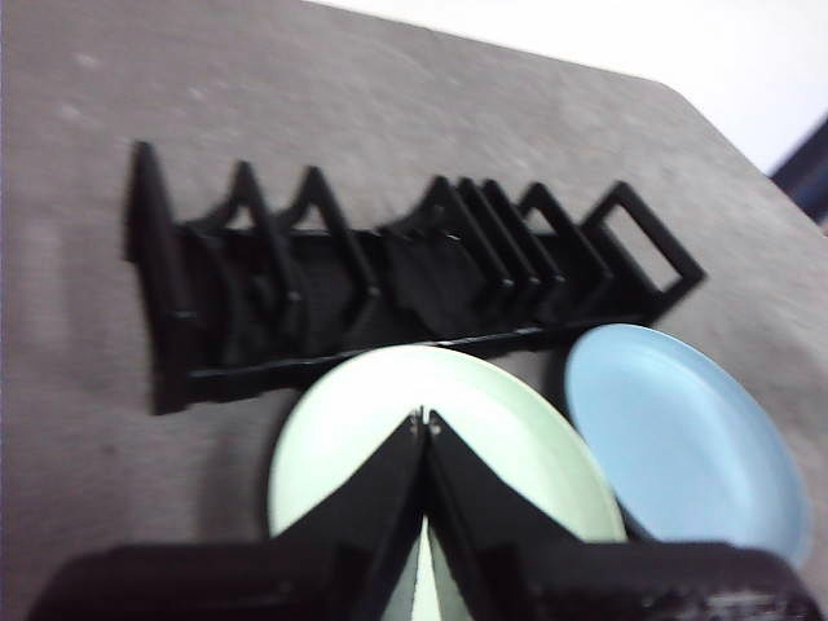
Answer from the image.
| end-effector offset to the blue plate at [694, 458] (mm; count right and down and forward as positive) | [202, 187, 261] |
